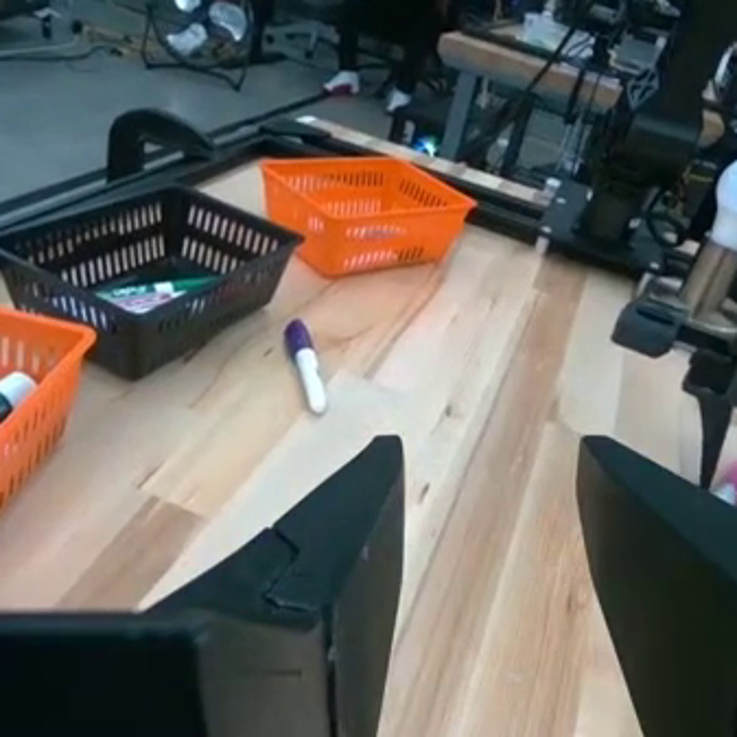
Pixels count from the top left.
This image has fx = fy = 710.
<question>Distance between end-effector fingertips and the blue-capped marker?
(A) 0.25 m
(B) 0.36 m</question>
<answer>B</answer>
